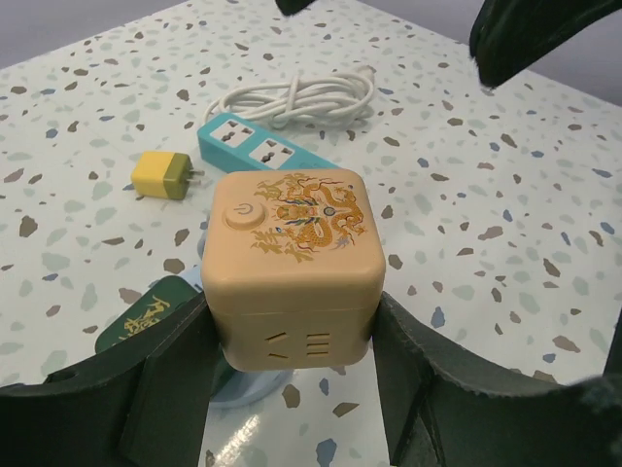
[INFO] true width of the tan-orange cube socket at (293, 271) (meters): 0.054
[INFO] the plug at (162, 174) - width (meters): 0.053
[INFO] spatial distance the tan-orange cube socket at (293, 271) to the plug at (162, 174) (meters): 0.277
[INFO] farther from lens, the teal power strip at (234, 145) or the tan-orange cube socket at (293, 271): teal power strip
